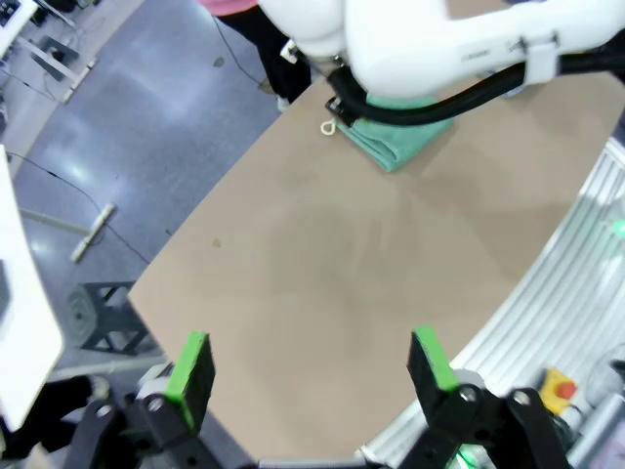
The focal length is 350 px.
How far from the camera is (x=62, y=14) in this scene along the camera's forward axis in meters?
2.516

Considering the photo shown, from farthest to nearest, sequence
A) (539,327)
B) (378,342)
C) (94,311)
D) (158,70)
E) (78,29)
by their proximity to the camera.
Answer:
(78,29)
(158,70)
(94,311)
(539,327)
(378,342)

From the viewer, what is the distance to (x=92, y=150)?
7.198 feet

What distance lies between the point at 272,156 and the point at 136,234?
1.510m

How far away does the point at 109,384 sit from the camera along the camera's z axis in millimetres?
1793

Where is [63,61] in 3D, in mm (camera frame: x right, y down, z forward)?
(-2435, -1773, 2544)

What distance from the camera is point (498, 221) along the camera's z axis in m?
0.594

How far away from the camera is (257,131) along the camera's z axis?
1.820 metres

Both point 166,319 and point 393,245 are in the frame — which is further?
point 166,319

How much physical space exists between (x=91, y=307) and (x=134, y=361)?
31.9 centimetres

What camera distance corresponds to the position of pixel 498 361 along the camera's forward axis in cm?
66.2

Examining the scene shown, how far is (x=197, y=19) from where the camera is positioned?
2195mm

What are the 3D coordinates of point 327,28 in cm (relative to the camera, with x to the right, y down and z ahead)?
(1.7, -21.6, 31.7)

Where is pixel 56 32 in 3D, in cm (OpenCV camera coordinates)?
(-292.3, -238.7, 276.0)

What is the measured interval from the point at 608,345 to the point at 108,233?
2.426m

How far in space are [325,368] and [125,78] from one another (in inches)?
104.67

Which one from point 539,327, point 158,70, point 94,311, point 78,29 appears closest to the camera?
point 539,327

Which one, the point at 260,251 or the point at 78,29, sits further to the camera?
the point at 78,29

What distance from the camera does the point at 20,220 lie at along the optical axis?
3.313ft

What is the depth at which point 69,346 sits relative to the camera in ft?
6.337

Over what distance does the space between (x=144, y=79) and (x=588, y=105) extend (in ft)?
8.538

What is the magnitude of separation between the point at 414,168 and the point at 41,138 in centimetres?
336.4

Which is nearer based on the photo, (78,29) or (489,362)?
(489,362)
